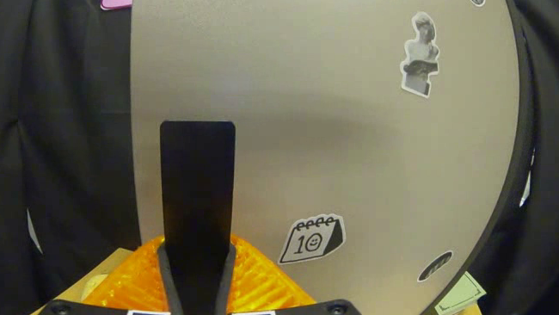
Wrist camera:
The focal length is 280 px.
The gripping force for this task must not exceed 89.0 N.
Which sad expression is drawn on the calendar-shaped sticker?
The face drawn on the calendar-shaped sticker is smiling, not sad.
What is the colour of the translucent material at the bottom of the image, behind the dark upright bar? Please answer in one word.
Orange
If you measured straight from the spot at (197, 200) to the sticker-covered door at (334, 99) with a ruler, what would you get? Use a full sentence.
The 3D distance between the spot at (197, 200) and the sticker-covered door at (334, 99) comes to 3.8 inches.
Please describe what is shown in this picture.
The picture shows a large greyish-beige panel bearing several stickers, with dark cloth on either side and a black upright bar in front of orange material in the foreground.
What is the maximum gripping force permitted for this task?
89.0 N
